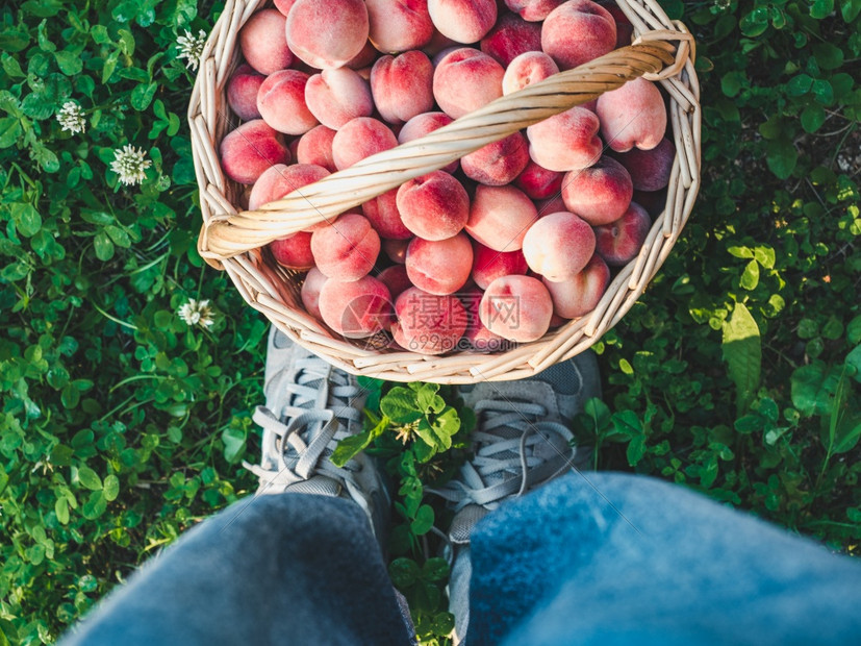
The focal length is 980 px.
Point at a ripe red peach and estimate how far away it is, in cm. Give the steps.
Location: (599, 192)
Opposite edges: (564, 201), (631, 182)
Size in pixels = sqrt((631 - 564)**2 + (201 - 182)**2) = 70 px
Actual size ~ 5.6 cm
Distance from the camera = focal length * actual size / size in pixels = 980 * 5.6 / 70 = 78.4 cm
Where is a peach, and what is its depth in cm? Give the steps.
Location: (283, 182)
Opposite edges: (248, 198), (321, 166)
Size in pixels = sqrt((321 - 248)**2 + (198 - 166)**2) = 80 px
Actual size ~ 6.6 cm
Distance from the camera = focal length * actual size / size in pixels = 980 * 6.6 / 80 = 80.8 cm
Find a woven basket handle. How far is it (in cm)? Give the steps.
Location: (439, 147)
Opposite edges: (202, 251), (689, 39)
Size in pixels = sqrt((689 - 202)**2 + (251 - 39)**2) = 531 px
Actual size ~ 38.0 cm
Distance from the camera = focal length * actual size / size in pixels = 980 * 38.0 / 531 = 70.1 cm
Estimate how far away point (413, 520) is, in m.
0.962
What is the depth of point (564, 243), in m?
0.773
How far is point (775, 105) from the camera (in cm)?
95.5
